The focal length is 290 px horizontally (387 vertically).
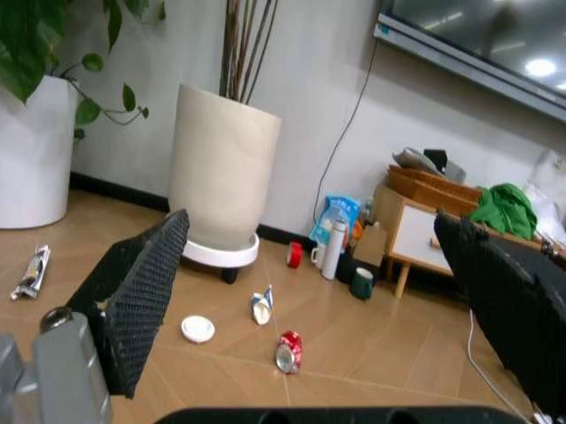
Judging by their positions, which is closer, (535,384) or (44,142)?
(535,384)

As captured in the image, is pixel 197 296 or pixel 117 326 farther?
pixel 197 296

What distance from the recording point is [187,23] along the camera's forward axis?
136.4 centimetres

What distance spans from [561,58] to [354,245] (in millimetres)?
1294

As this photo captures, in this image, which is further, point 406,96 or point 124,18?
point 406,96

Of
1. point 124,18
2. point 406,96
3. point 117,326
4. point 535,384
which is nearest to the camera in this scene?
point 117,326

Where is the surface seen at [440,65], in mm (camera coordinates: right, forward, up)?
(774, 1402, 539)

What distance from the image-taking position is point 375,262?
1401mm

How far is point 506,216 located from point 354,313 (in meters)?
1.00

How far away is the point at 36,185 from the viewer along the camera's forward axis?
98.8 centimetres

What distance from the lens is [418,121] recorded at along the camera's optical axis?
5.276 ft

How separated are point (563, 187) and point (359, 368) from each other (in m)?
1.78

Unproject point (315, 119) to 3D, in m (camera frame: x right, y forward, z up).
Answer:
(0.174, 1.534, 0.369)

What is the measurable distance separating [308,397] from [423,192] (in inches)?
38.14

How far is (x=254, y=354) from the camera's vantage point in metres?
0.82

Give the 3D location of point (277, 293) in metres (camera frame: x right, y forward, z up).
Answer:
(-0.022, 1.145, -0.246)

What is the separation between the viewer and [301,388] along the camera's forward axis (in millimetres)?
767

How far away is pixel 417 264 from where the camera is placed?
55.42 inches

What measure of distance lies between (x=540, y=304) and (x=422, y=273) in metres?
1.86

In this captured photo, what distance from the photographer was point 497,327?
3.79 inches

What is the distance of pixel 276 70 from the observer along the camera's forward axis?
146.5cm

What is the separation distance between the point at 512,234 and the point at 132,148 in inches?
77.42

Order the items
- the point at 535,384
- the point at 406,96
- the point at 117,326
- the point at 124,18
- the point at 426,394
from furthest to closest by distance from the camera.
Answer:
the point at 406,96, the point at 124,18, the point at 426,394, the point at 535,384, the point at 117,326
